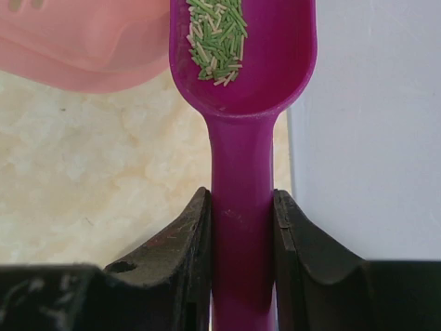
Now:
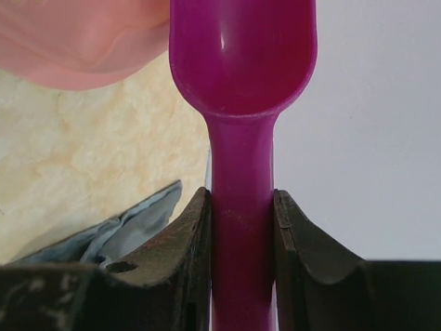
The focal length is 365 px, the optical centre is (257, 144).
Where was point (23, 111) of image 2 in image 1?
[92, 128]
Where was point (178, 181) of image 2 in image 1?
hidden
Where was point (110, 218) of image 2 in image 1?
hidden
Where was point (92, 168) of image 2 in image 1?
[167, 179]
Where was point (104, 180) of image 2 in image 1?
[182, 190]
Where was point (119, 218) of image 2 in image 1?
hidden
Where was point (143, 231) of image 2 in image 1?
hidden
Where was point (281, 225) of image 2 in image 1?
on the gripper
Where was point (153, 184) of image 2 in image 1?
hidden
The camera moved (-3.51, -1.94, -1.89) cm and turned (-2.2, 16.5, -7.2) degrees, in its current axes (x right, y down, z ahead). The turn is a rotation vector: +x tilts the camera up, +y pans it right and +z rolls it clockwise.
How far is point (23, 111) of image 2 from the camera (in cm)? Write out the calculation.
Same point in image 1: (92, 128)
Lens distortion: small
Without the rotation = (92, 128) rotated by (2.2, -16.5, 7.2) degrees = (-54, 77)
Parallax in x = -54 - 23 = -77 px
Pixels from centre = -54 - 257 = -311 px
Depth = (focal length * move right - pixels from centre * move ahead) / parallax = (365 * (-3.51) - (-311) * (-1.89)) / (-77) = (-1281.15 - 587.79) / (-77) = -1868.94 / (-77) = 24.3 cm
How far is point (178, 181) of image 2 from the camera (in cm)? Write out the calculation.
Same point in image 1: hidden, so can't triangulate
Estimated depth ≈ 50.5 cm
